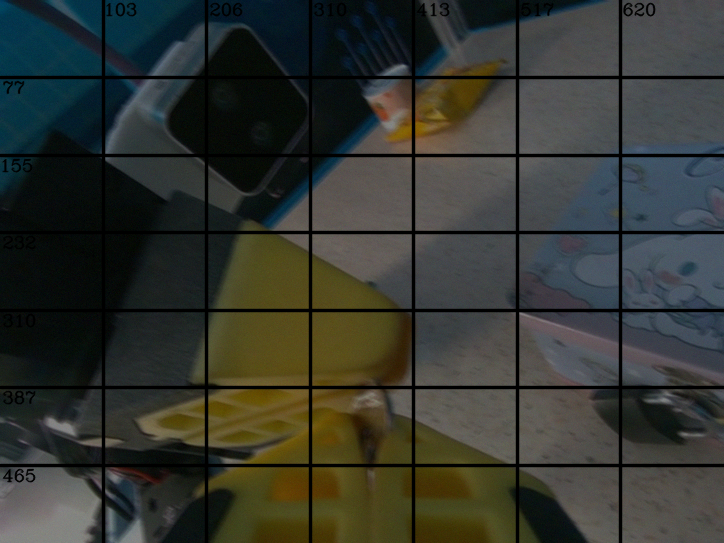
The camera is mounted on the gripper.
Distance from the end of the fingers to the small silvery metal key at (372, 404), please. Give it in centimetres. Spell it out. One centimetre.
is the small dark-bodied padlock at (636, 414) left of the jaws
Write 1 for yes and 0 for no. 0
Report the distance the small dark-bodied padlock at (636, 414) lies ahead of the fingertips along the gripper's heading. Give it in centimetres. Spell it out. Nine centimetres.
